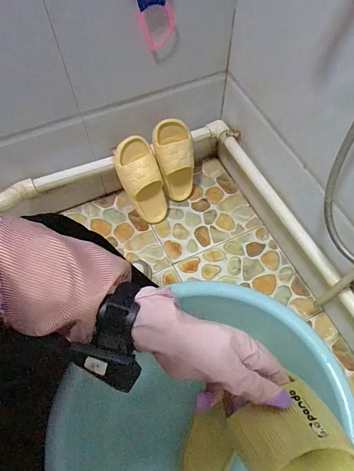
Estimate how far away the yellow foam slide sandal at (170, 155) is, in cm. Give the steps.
Edge pixels: (166, 118), (187, 199)
Physical size ≈ 24.2 cm
Apparent size = sqrt((187 - 166)^2 + (199 - 118)^2) = 84 px
Focal length ≈ 330 px
Depth = focal length * physical size / apparent size = 330 * 24.2 / 84 = 95.1 cm
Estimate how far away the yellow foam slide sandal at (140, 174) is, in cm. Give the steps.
Edge pixels: (126, 138), (155, 224)
Physical size ≈ 25.6 cm
Apparent size = sqrt((155 - 126)^2 + (224 - 138)^2) = 91 px
Depth = focal length * physical size / apparent size = 330 * 25.6 / 91 = 92.8 cm
